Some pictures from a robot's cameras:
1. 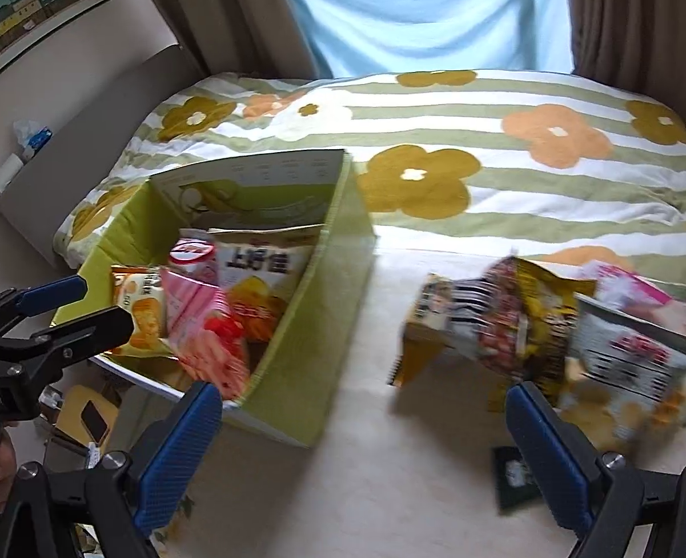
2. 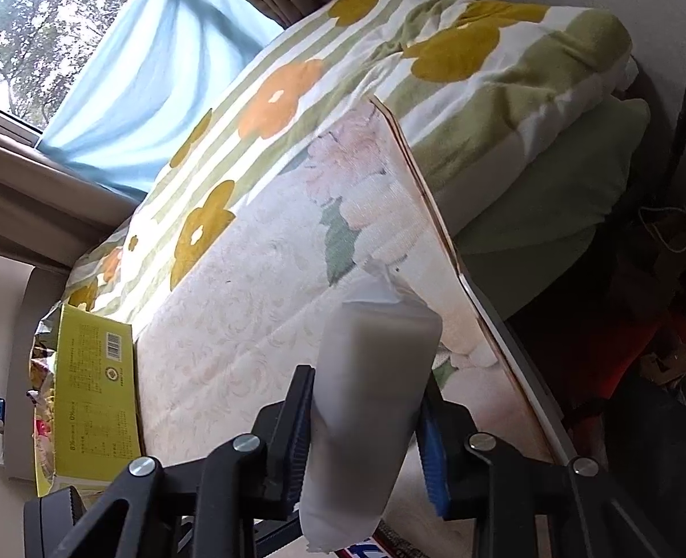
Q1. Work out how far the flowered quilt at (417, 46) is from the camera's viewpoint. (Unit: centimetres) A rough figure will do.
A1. 50 cm

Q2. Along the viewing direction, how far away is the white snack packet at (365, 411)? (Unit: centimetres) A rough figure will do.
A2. 9 cm

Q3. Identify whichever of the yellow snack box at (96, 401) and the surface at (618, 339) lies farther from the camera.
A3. the surface at (618, 339)

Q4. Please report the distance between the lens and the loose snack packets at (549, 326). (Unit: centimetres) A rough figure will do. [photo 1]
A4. 22 cm

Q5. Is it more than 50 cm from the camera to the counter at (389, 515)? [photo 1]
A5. no

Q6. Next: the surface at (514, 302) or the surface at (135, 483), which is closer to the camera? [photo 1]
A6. the surface at (135, 483)

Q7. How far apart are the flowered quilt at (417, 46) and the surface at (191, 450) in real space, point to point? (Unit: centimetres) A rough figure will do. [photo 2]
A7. 67 cm

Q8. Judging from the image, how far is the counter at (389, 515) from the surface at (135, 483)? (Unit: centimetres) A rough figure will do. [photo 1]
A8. 23 cm

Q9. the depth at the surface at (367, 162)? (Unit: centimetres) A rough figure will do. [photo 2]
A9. 26 cm

